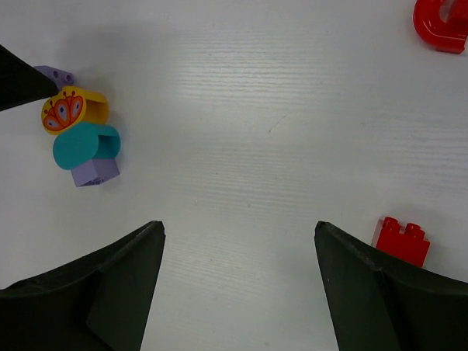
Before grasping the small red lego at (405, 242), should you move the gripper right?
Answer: yes
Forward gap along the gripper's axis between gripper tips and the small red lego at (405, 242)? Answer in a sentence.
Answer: Ignoring sideways offset, the small red lego at (405, 242) is ahead of the fingertips along the approach axis by 2.6 cm.
